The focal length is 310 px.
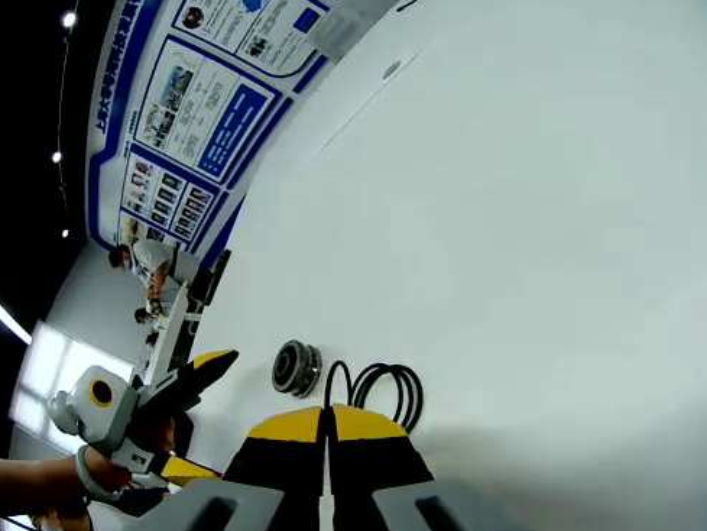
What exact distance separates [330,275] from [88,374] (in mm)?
254

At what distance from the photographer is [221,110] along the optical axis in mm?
2104

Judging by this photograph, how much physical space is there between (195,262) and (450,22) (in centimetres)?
257.8

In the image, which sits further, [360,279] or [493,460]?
[360,279]

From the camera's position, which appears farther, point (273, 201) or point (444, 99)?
point (273, 201)

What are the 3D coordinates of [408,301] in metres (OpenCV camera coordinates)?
(0.032, 0.021, 0.175)

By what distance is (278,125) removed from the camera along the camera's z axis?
2263 mm

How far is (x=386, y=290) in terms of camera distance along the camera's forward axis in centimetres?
19.5

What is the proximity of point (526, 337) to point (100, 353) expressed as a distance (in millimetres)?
4822

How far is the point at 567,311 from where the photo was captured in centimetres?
9.8

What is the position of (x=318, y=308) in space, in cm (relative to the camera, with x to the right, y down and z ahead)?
(-2.9, 3.6, 25.4)

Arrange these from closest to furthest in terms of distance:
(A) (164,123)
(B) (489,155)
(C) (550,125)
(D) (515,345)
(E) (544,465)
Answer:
(E) (544,465)
(D) (515,345)
(C) (550,125)
(B) (489,155)
(A) (164,123)

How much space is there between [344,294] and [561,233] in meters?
0.16

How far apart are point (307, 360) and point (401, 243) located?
104 mm

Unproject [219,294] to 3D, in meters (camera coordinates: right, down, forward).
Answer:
(-0.300, 0.066, 0.638)

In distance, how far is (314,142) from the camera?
1.807 feet

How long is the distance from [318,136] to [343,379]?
47.7cm

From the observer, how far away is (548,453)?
77 millimetres

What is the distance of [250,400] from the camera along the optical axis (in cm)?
28.0

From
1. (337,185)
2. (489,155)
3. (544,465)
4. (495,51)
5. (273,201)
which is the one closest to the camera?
(544,465)

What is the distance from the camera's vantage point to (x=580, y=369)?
83 mm

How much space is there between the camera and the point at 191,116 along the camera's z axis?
211.5cm

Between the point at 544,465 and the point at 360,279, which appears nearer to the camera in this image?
the point at 544,465
